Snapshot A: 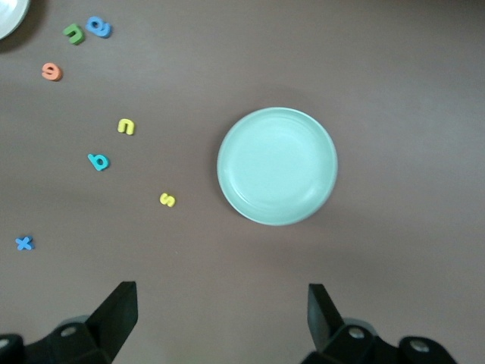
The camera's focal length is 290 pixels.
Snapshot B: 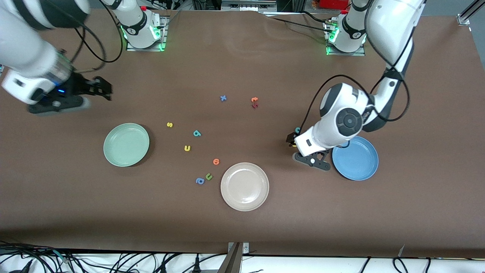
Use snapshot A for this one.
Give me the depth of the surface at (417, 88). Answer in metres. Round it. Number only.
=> 0.49
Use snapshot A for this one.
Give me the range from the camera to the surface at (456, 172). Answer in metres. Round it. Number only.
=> 0.52
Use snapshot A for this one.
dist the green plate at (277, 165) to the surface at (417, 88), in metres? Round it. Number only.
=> 0.27
